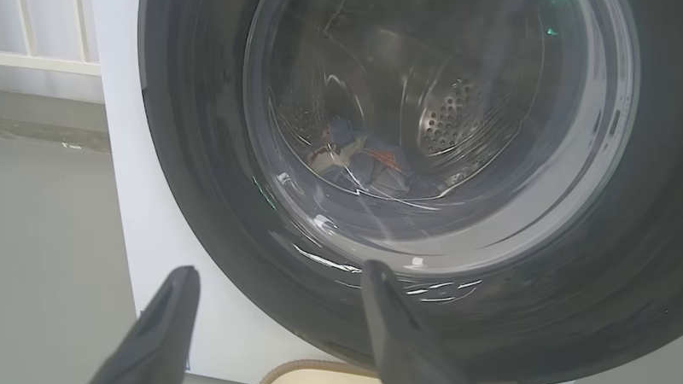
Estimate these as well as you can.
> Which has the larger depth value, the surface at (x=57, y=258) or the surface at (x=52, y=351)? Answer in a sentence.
Out of the surface at (x=57, y=258) and the surface at (x=52, y=351), the one further from the camera is the surface at (x=57, y=258).
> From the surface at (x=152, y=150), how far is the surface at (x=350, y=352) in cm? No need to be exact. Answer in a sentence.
Going straight from the surface at (x=152, y=150) to the surface at (x=350, y=352) covers 30 centimeters.
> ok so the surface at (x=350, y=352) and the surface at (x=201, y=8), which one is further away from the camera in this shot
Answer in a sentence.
Given the surface at (x=350, y=352) and the surface at (x=201, y=8), the farther one from the lens is the surface at (x=350, y=352).
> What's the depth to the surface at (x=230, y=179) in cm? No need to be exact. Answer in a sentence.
The camera sees the surface at (x=230, y=179) at a depth of 42 centimeters.
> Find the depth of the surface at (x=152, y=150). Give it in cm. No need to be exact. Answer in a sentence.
The distance from the camera to the surface at (x=152, y=150) comes out to 43 centimeters.
